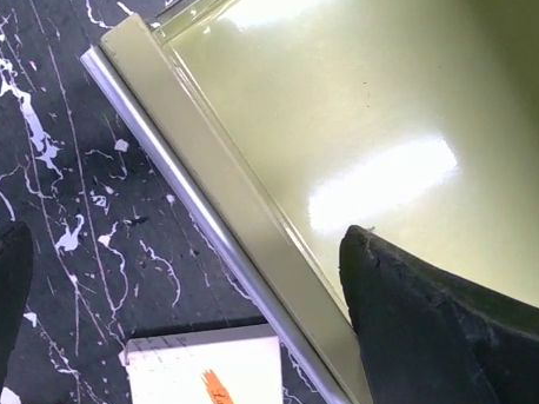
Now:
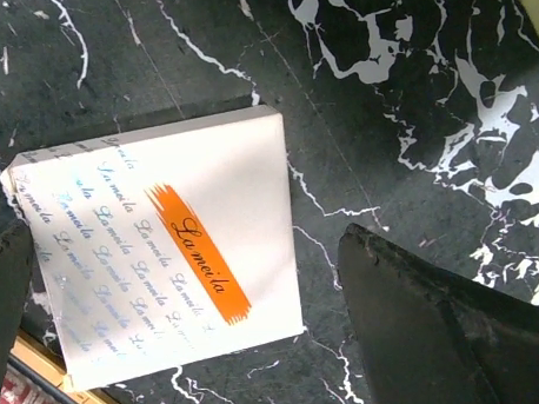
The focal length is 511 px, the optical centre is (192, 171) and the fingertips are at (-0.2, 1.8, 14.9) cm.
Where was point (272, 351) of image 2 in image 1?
out of view
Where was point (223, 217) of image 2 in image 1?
[242, 388]
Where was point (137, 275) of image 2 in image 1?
out of view
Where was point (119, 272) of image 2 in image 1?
out of view
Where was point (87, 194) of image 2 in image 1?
[165, 370]
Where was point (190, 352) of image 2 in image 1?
out of view
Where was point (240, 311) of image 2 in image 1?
out of view
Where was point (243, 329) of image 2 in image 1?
out of view
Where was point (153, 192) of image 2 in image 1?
[202, 373]
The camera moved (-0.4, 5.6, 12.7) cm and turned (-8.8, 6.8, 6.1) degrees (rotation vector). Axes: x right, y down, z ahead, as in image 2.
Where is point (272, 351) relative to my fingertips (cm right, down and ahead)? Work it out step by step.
In image 1: out of view, so can't triangulate
Estimated depth ≈ 19.2 cm
Right of the camera = (x − centre x) × depth / focal length = (272 − 192) × 19.2 / 511 = 3.0 cm
Down from the camera = (y − centre y) × depth / focal length = (351 − 171) × 19.2 / 511 = 6.8 cm
Offset = (right, down, depth) − fingertips = (3.0, 6.8, 19.2) − (-0.2, 1.8, 14.9) = (3.2, 5.0, 4.3) cm
Between the fingers? no
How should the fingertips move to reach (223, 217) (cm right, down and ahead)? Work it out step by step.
In image 1: (242, 388)
Lens distortion: small
Without the rotation = (242, 388) rotated by (8.8, -6.8, -6.1) degrees = (198, 296)
Disparity in y = 296 − 217 = 79 px
Pixels from centre = 296 − 171 = 125 px
Depth = (focal length × move down − pixels from centre × move ahead) / disparity = (511 × 5.6 − 125 × 12.7) / 79 = (2861.6 − 1587.5) / 79 = 1274.1 / 79 = 16.1 cm
Right of the camera = (x − centre x) × depth / focal length = (223 − 192) × 16.1 / 511 = 1.0 cm
Down from the camera = (y − centre y) × depth / focal length = (217 − 171) × 16.1 / 511 = 1.4 cm
Offset = (right, down, depth) − fingertips = (1.0, 1.4, 16.1) − (-0.2, 1.8, 14.9) = (1.2, -0.4, 1.2) cm
Between the fingers? maybe
